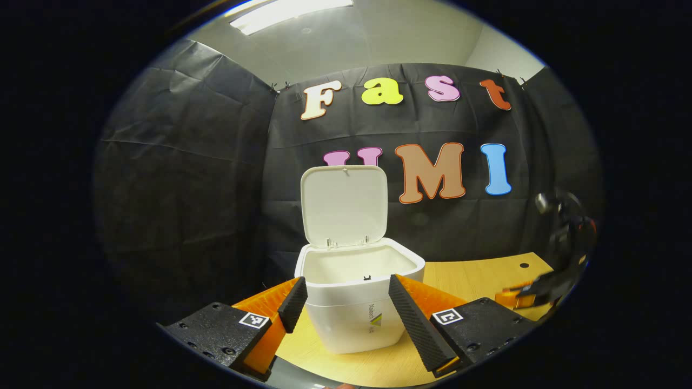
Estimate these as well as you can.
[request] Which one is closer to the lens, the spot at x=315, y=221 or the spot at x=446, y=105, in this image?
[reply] The spot at x=315, y=221
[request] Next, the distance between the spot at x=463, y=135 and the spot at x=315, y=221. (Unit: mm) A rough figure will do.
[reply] 754 millimeters
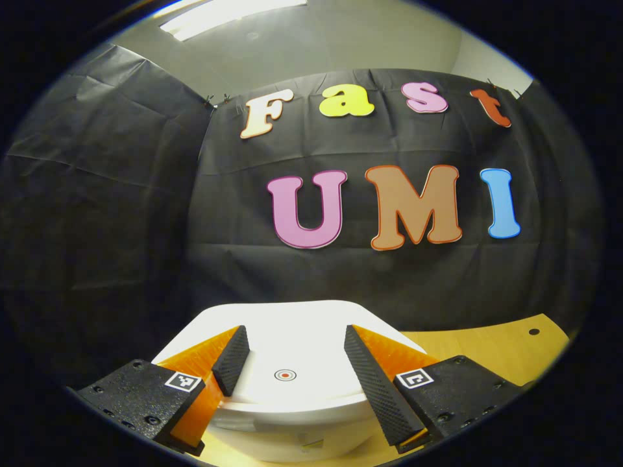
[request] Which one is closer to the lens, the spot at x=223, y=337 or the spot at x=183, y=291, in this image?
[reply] The spot at x=223, y=337
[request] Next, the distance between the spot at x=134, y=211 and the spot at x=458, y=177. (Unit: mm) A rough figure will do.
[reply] 1074 millimeters
